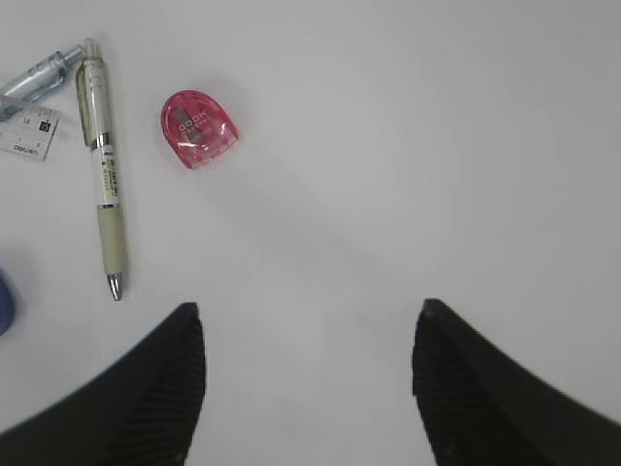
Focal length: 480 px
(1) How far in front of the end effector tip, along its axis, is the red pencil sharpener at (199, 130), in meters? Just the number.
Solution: 0.172
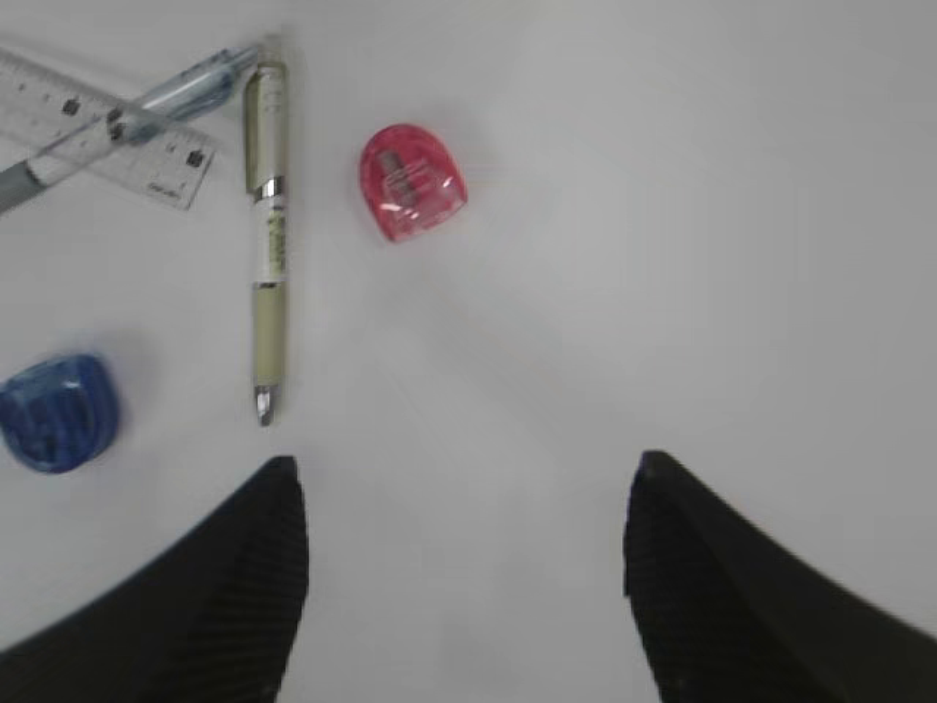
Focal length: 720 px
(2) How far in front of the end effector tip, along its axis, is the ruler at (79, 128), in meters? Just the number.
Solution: 0.183
